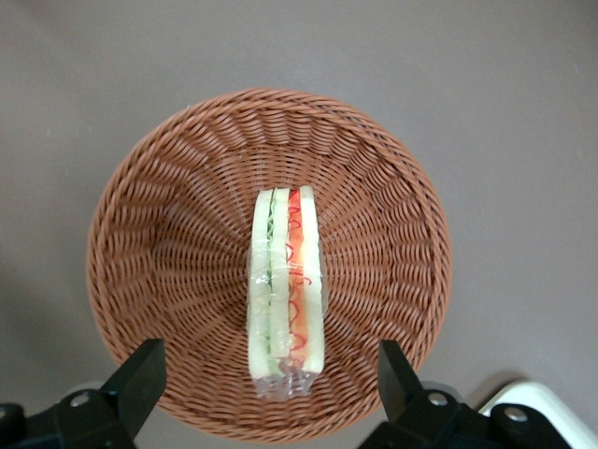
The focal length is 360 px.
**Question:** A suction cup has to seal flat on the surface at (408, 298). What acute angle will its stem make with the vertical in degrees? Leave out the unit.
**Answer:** 65

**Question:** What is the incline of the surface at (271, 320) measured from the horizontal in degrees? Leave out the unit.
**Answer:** 39

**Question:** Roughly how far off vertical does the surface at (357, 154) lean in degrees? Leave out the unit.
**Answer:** 24

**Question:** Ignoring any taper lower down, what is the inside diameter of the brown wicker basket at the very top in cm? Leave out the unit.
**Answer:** 27.2

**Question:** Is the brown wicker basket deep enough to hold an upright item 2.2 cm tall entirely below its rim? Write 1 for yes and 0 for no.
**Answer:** 1

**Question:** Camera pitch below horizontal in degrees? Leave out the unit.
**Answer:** 82

